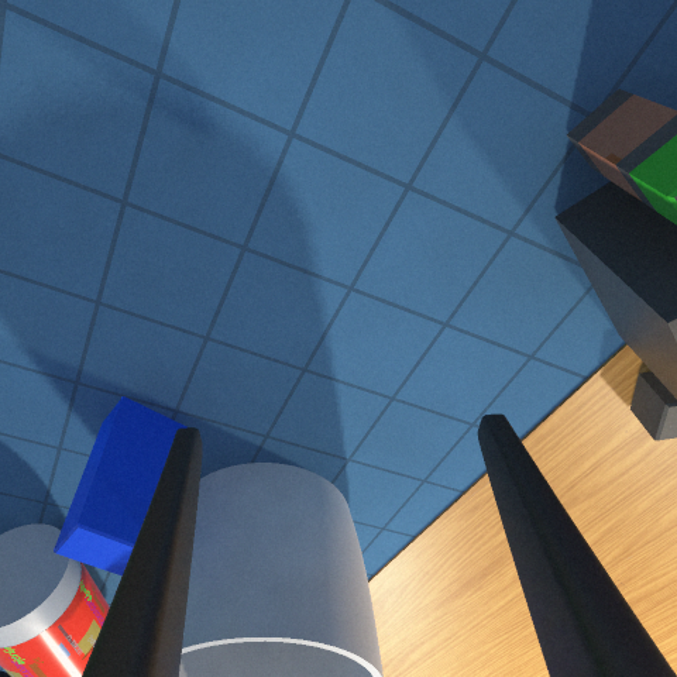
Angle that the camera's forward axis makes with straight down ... 36°
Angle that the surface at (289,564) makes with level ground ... 88°
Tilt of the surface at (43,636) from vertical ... 55°
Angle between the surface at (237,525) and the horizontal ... 86°
